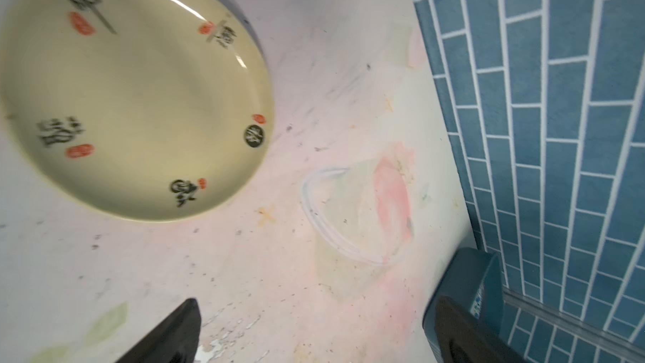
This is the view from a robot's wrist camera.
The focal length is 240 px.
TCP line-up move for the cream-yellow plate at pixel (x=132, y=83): left 4.9in / up 2.4in
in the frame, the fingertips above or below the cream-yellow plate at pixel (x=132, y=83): below
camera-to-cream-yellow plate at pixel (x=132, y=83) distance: 6.3in
